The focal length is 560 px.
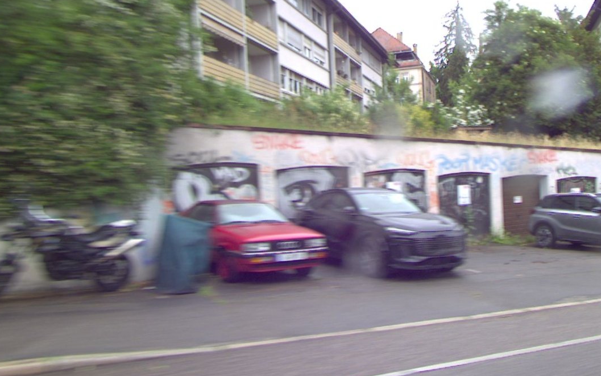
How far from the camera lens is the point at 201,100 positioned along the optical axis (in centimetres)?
1680

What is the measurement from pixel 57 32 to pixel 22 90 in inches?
41.1

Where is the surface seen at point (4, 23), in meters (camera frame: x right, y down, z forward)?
(-4.26, -2.30, 8.60)

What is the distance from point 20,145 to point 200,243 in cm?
288

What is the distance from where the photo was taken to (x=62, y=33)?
348 inches

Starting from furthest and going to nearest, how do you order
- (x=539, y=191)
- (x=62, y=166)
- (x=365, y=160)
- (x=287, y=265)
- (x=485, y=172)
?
(x=539, y=191)
(x=485, y=172)
(x=365, y=160)
(x=287, y=265)
(x=62, y=166)

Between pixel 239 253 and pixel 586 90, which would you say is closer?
pixel 239 253

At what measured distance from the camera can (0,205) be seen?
28.1 ft

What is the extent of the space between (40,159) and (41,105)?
0.76 meters

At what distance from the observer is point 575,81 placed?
23.8 m

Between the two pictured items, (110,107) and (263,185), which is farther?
(263,185)

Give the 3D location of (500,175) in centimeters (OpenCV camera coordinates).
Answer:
(661, -40, 1789)

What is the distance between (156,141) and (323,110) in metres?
9.70

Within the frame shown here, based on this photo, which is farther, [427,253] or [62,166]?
[427,253]

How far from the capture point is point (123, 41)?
9240 millimetres

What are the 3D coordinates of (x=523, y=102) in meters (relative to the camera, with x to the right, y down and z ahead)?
(9.89, -3.64, 24.03)

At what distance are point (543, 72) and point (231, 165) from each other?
16811 mm

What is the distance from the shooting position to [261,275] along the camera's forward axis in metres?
9.89

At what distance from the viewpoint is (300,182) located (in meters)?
14.4

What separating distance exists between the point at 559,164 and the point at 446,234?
422 inches

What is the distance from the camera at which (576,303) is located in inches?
310

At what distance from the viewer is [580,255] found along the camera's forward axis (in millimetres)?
12844

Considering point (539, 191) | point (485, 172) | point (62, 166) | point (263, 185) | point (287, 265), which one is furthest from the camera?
point (539, 191)
